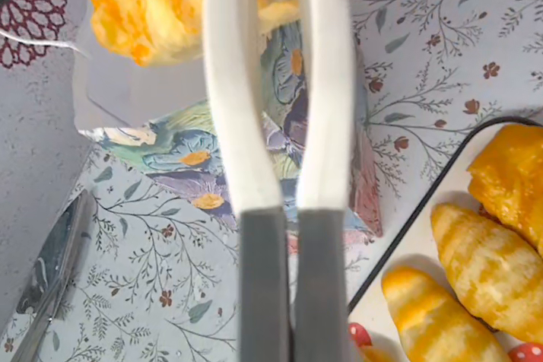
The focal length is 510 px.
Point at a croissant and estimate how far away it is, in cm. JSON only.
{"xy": [508, 290], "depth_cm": 38.5}
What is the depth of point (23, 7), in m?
0.68
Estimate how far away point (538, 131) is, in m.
0.42
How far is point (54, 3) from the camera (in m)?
0.71
